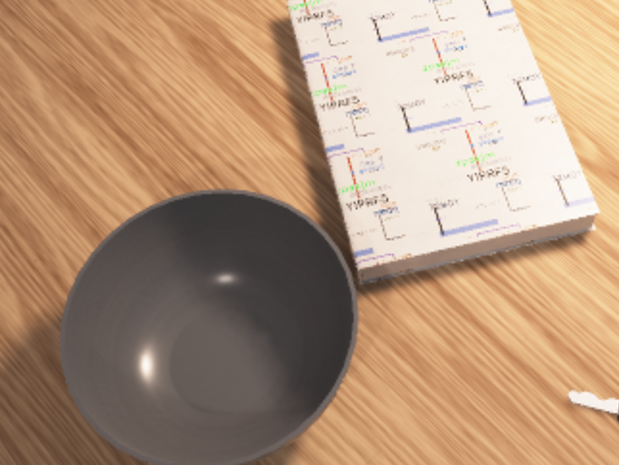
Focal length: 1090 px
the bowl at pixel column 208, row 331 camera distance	72.1cm
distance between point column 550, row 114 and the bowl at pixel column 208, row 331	27.8cm
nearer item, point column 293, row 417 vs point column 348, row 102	Point column 293, row 417
